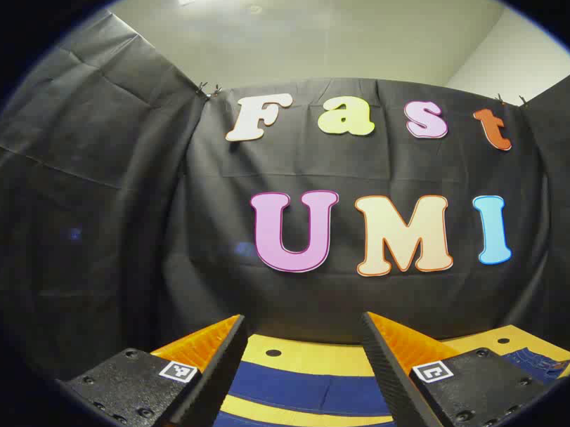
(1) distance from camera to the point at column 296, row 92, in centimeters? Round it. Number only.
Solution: 84
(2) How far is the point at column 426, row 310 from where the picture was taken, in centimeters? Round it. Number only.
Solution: 59
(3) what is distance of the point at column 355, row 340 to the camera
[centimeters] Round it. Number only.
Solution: 64
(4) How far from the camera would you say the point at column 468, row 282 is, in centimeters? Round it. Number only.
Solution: 56
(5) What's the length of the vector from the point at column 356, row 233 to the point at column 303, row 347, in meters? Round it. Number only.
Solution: 0.49
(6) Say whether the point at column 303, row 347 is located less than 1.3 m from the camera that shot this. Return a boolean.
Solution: True
